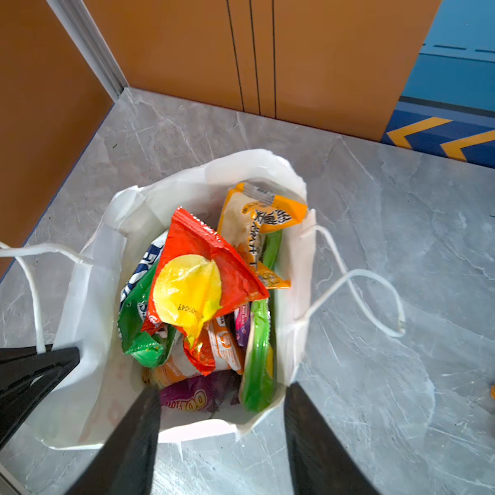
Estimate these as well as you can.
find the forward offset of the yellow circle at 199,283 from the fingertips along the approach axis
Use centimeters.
9.1

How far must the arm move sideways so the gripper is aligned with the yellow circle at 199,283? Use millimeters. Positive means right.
-12

